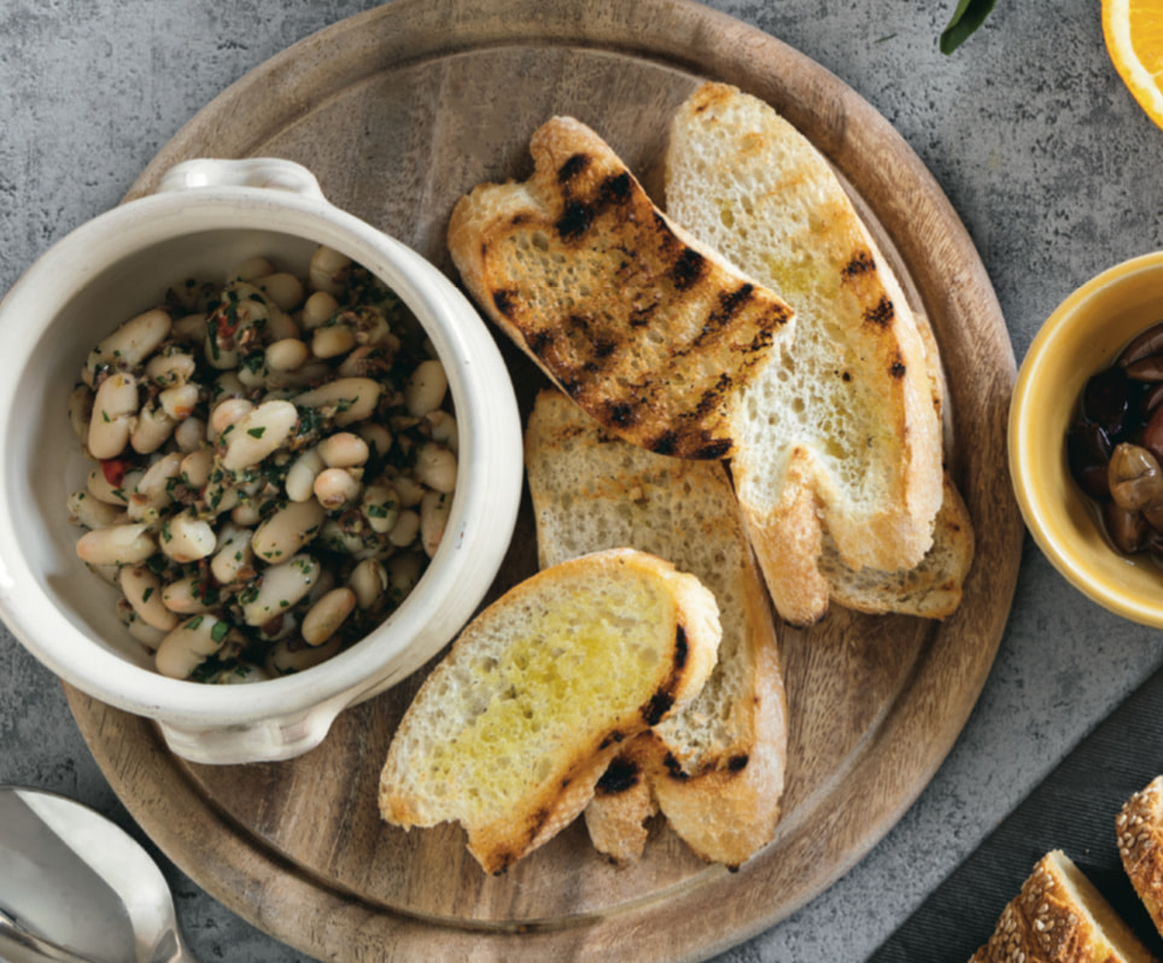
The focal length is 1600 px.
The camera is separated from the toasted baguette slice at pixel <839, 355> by 46.2 cm.
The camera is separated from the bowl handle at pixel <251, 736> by 42.4 cm.
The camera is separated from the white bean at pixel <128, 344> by 43.1 cm.
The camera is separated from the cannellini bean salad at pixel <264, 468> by 42.5 cm.
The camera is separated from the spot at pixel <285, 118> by 48.1 cm.
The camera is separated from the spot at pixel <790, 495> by 45.2 cm.
